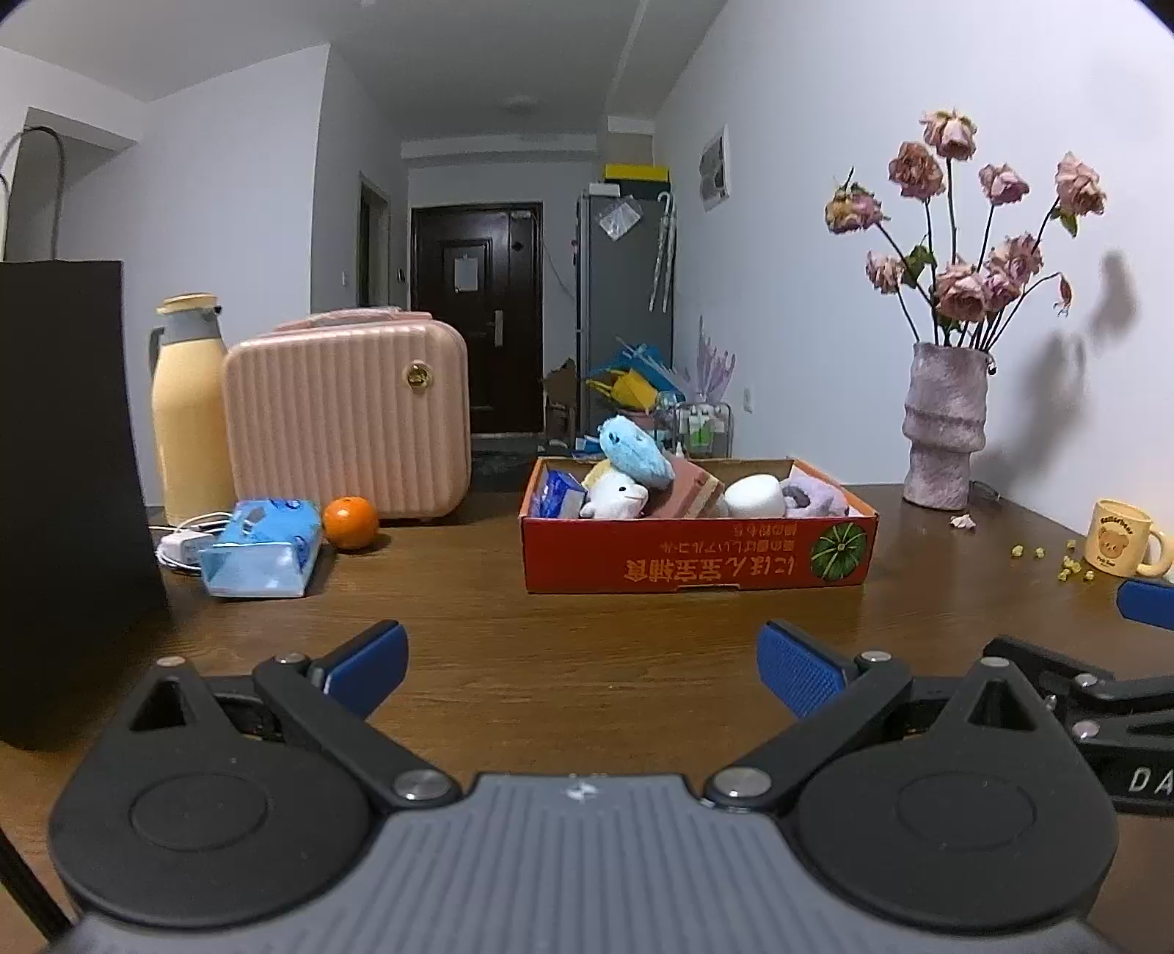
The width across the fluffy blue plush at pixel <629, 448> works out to 4.5 cm.
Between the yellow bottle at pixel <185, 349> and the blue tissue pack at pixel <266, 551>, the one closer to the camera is the blue tissue pack.
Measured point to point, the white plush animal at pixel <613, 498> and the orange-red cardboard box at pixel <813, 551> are 19.0 cm apart.
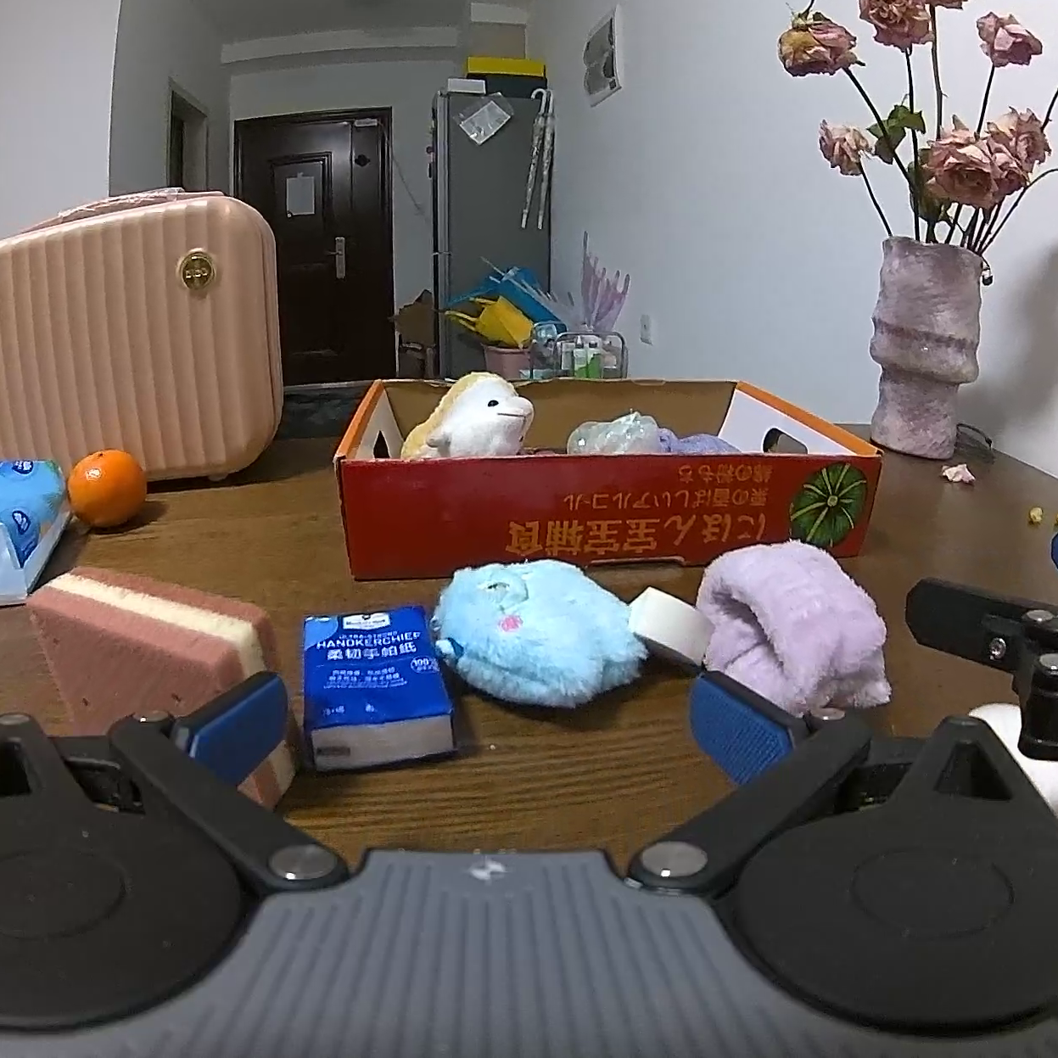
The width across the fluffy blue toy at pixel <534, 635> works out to 7.8 cm.
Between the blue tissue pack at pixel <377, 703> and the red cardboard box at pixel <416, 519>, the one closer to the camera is the blue tissue pack.
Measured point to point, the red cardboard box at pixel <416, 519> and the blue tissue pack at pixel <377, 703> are 13.5 cm apart.
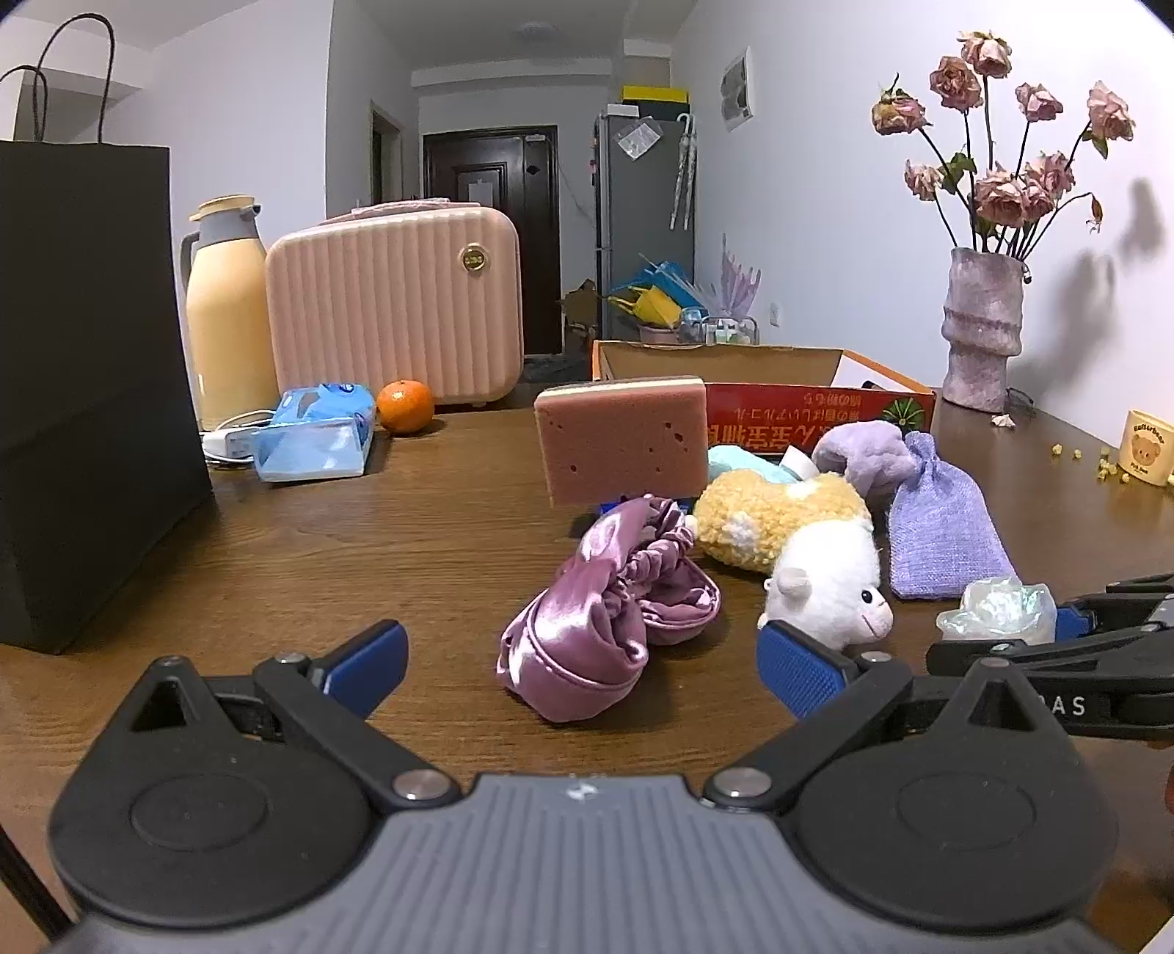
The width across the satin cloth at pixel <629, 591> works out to 5.1 cm.
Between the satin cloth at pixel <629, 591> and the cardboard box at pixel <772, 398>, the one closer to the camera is the satin cloth.
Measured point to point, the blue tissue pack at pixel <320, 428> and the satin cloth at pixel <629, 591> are 33.1 cm apart.
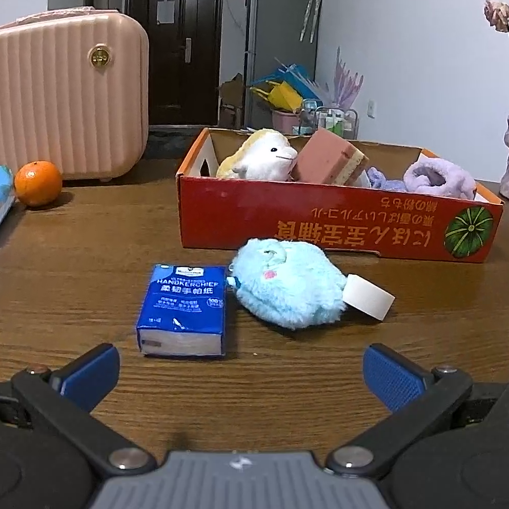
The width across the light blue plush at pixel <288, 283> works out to 8.1 cm.
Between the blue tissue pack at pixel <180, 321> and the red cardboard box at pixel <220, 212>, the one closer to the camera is the blue tissue pack.
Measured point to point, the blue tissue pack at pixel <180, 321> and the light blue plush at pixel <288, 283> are 7.5 cm apart.
